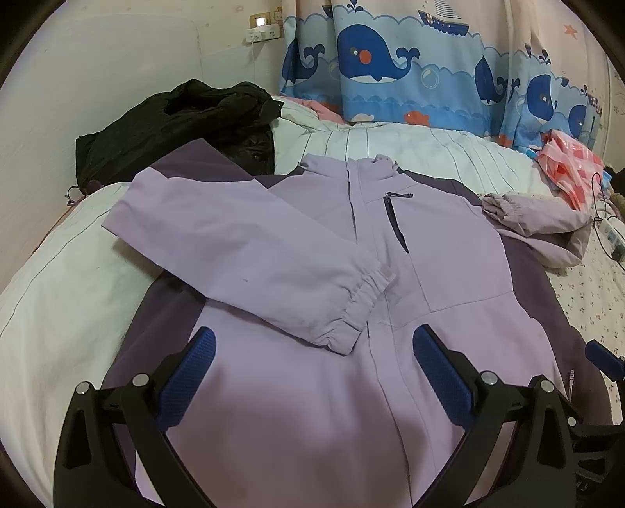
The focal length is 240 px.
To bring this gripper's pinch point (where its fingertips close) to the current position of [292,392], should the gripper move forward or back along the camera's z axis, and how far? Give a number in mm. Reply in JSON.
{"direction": "forward", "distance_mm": 43}

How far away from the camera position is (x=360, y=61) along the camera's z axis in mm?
607

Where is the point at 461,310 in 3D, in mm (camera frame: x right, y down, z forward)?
(155, 50, 214)

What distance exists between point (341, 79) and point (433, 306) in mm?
791

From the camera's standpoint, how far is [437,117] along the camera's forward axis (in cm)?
69.4

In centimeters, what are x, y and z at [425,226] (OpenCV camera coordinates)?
(16.9, -5.4, 33.2)

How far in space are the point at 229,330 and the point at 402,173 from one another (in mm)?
426

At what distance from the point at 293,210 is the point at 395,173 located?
27.2cm

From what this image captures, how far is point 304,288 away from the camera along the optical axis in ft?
0.711

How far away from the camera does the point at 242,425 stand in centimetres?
15.1

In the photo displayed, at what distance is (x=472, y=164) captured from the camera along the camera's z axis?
51.4cm

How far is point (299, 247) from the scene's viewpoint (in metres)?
0.236

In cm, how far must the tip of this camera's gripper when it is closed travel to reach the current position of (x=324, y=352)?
8.4

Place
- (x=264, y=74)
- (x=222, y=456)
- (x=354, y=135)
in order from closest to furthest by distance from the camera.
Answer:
1. (x=222, y=456)
2. (x=354, y=135)
3. (x=264, y=74)

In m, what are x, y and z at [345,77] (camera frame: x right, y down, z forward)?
(0.114, -0.627, 0.643)

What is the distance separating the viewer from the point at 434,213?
35.5 cm

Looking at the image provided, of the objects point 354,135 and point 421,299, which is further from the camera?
point 354,135

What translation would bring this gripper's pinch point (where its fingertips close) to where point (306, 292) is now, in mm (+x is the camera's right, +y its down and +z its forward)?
(-5, -8, 85)

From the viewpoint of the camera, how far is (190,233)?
0.759 feet

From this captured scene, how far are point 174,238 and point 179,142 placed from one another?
0.301 metres

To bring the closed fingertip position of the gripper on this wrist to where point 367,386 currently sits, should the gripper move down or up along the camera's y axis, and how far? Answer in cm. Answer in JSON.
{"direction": "down", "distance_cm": 6.7}

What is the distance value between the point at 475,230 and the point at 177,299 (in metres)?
0.418

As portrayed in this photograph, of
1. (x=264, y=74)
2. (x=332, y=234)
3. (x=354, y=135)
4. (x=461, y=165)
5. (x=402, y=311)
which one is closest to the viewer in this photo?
(x=402, y=311)

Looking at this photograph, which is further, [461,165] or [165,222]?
[461,165]

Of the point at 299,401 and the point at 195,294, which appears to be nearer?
the point at 299,401

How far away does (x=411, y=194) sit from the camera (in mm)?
397

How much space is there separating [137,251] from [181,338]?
0.158 m
